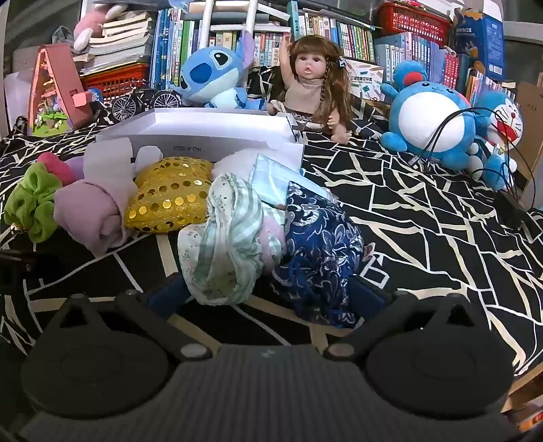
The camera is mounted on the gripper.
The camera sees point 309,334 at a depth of 13.3cm.
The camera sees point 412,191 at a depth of 32.0cm.
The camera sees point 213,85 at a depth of 46.2cm.
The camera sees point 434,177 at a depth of 38.0cm.
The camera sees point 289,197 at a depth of 18.7cm.
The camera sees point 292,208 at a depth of 16.6cm.
